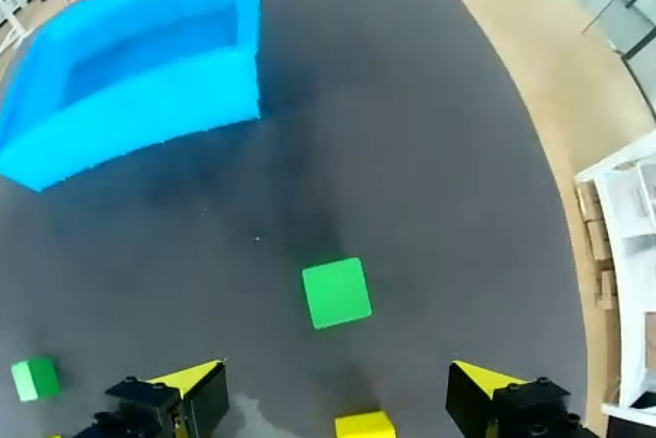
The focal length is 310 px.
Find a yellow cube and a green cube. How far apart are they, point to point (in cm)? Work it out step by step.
Yellow cube: pixel (365, 437), depth ≈ 13.7 cm
Green cube: pixel (333, 287), depth ≈ 14.8 cm
Offset in the image plane ≈ 7.8 cm
Depth offset = 14.8 − 13.7 = 1.1 cm
Straight-line distance = √(offset in the image plane² + depth offset²) = √(7.8² + 1.1²) = 7.9 cm
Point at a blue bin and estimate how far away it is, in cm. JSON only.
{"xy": [146, 61], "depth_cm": 19.0}
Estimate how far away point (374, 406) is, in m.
0.17
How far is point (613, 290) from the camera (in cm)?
97.6
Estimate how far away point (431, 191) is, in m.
0.19
